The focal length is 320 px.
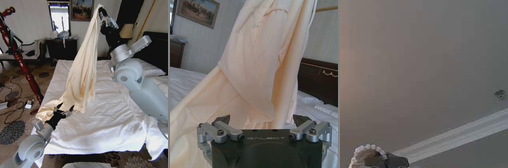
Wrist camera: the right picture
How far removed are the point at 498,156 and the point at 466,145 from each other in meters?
0.479

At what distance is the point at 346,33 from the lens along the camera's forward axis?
1.776 meters

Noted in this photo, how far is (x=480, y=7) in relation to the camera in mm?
1838

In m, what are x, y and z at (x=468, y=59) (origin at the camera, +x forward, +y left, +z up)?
(2.170, -0.283, 0.164)

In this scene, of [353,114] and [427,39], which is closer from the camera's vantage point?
[427,39]

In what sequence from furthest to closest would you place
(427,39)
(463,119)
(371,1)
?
(463,119), (427,39), (371,1)

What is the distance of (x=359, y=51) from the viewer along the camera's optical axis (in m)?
1.916

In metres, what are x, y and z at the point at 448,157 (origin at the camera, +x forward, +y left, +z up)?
(3.065, -0.228, -0.705)

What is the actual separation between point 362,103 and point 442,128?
839 mm

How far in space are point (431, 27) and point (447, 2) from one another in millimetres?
183

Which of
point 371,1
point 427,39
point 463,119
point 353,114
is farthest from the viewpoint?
point 463,119

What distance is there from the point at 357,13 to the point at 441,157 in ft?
5.923

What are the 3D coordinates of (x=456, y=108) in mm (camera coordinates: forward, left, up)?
(2636, -257, -204)

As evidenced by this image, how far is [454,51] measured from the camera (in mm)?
2084

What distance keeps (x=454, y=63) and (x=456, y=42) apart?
20.2cm

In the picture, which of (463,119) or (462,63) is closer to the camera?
(462,63)

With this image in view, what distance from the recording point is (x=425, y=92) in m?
2.382

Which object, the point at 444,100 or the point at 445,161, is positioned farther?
the point at 445,161

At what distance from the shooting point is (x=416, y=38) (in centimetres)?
192.8

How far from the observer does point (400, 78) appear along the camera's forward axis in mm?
2195

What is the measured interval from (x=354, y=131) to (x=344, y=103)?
0.430m

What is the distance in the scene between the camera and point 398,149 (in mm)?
3022

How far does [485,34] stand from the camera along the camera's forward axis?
2.019 metres
